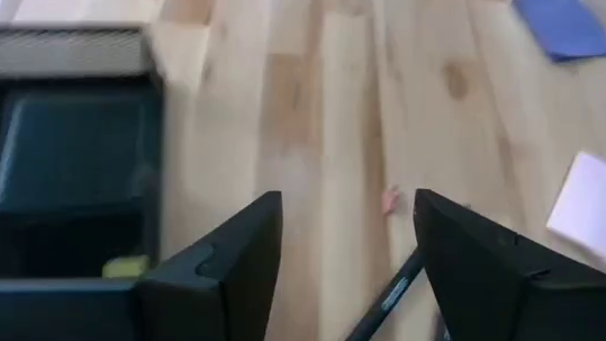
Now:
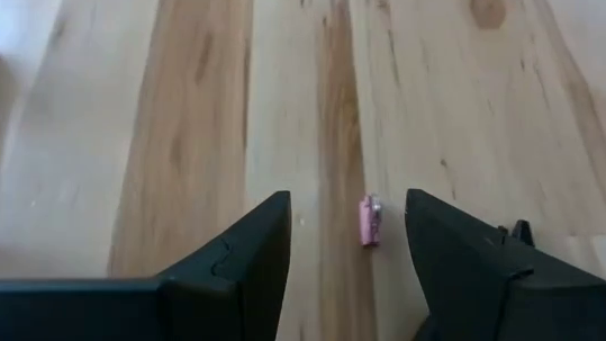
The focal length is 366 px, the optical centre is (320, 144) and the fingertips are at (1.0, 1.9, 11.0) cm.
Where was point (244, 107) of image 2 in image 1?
[320, 130]
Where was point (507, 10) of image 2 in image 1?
[469, 89]
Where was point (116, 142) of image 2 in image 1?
[248, 142]
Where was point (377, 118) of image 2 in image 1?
[394, 145]
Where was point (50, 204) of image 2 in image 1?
[214, 173]
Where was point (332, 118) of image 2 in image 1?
[369, 142]
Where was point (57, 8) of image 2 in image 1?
[204, 55]
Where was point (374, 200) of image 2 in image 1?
[396, 188]
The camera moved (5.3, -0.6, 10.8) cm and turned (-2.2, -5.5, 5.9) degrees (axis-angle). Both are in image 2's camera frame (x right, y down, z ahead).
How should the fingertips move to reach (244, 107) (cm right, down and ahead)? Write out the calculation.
Match in image 1: (320, 130)
Lens distortion: small
Without the rotation = (320, 130) rotated by (2.2, 5.5, -5.9) degrees = (353, 114)
Parallax in x = 353 - 244 = 109 px
Pixels from centre = 353 - 320 = 33 px
Depth = (focal length * move right - pixels from centre * move ahead) / parallax = (366 * 5.3 - 33 * 10.8) / 109 = (1939.8 - 356.4) / 109 = 1583.4 / 109 = 14.5 cm
Right of the camera = (x - centre x) * depth / focal length = (244 - 320) * 14.5 / 366 = -3.0 cm
Down from the camera = (y - centre y) * depth / focal length = (107 - 144) * 14.5 / 366 = -1.5 cm
Offset = (right, down, depth) - fingertips = (-3.0, -1.5, 14.5) - (1.0, 1.9, 11.0) = (-4.0, -3.4, 3.5) cm
Is that point where the fingertips would close? no
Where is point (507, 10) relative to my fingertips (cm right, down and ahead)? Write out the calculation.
Match in image 1: (469, 89)
Lens distortion: small
Without the rotation = (469, 89) rotated by (2.2, 5.5, -5.9) degrees = (505, 54)
Parallax in y = 54 - 10 = 44 px
Pixels from centre = 54 - 144 = -90 px
Depth = (focal length * move down - pixels from centre * move ahead) / parallax = (366 * (-0.6) - (-90) * 10.8) / 44 = (-219.6 - (-972)) / 44 = 752.4 / 44 = 17.1 cm
Right of the camera ≈ 8.9 cm
Down from the camera ≈ -6.3 cm
Offset = (right, down, depth) - fingertips = (8.9, -6.3, 17.1) - (1.0, 1.9, 11.0) = (7.9, -8.2, 6.1) cm
Is that point where the fingertips would close? no
